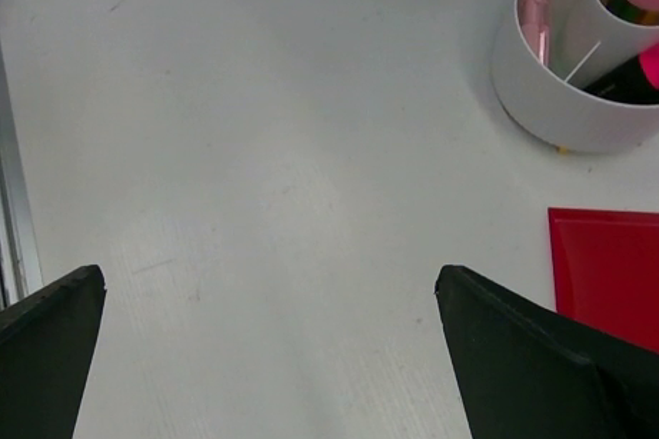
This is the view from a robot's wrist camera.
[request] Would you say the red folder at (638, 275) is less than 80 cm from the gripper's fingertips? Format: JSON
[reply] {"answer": true}
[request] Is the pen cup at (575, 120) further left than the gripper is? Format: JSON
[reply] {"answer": false}
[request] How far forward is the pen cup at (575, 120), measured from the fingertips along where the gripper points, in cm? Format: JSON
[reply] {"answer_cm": 21.5}
